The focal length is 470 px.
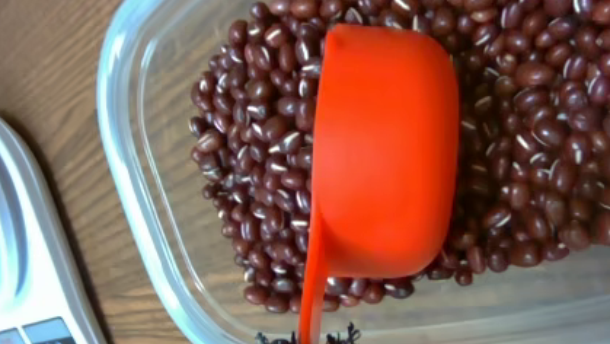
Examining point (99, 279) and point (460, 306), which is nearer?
point (460, 306)

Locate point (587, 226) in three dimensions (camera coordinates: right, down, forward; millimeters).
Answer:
(65, 12, 105)

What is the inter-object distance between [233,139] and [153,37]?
0.124 ft

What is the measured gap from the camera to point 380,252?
98 millimetres

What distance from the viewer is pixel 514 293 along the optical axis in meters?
0.157

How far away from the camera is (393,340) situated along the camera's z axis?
0.188m

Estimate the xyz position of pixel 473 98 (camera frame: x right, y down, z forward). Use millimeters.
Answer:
(42, -18, 116)

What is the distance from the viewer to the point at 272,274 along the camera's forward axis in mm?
150

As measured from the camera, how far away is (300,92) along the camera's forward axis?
0.137m

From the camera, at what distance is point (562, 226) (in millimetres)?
108

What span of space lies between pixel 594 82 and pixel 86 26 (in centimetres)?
25.8

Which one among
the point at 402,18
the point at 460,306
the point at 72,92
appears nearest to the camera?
the point at 402,18

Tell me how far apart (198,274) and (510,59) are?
7.62 inches

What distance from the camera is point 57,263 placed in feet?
0.992

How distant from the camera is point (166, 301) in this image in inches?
5.75

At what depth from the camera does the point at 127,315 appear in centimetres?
29.9

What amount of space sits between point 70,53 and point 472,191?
10.05 inches

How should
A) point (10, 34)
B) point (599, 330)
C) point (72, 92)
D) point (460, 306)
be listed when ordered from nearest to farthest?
point (599, 330) → point (460, 306) → point (72, 92) → point (10, 34)

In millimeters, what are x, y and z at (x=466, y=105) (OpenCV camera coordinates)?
(40, -16, 117)

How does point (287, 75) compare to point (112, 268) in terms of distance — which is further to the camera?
point (112, 268)

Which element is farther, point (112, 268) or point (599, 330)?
point (112, 268)

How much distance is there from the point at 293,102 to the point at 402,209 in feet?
0.185

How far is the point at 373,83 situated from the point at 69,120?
0.257 m
